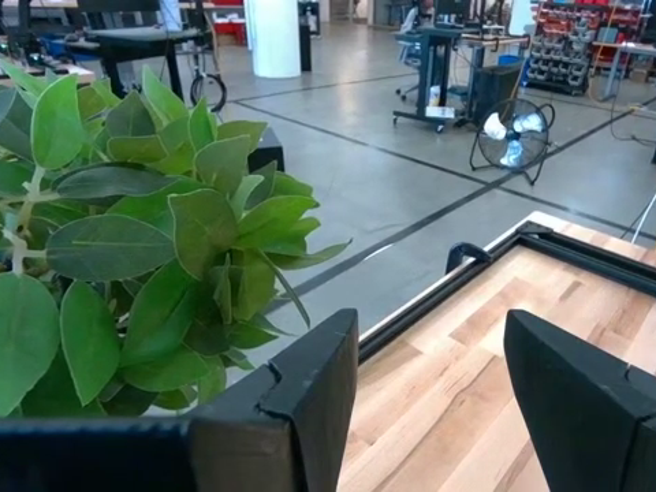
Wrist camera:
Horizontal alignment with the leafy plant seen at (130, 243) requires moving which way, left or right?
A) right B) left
B) left
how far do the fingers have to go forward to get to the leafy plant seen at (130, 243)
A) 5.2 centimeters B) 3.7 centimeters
B) 3.7 centimeters
